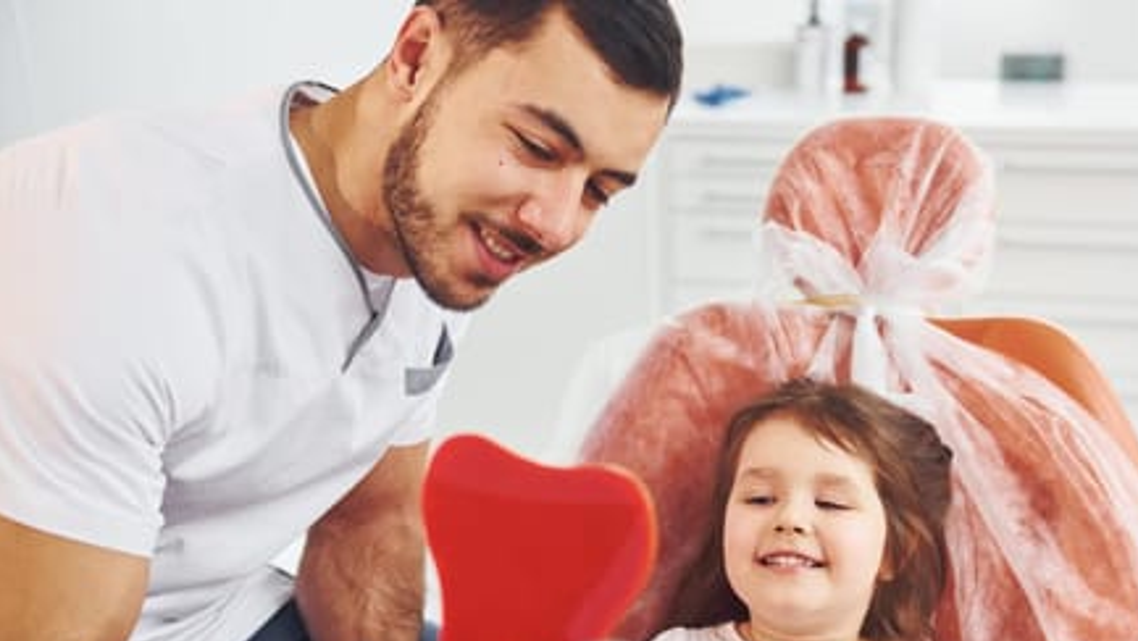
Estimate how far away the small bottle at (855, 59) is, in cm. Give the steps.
Edge pixels: (857, 32), (853, 94)
Real span ≈ 11.8 cm
Span in the image = √((857 − 853)² + (94 − 32)²) = 62 px
Focal length ≈ 1410 px
Distance from the camera = focal length × real span ÷ span in the image = 1410 × 11.8 ÷ 62 = 268.4 cm
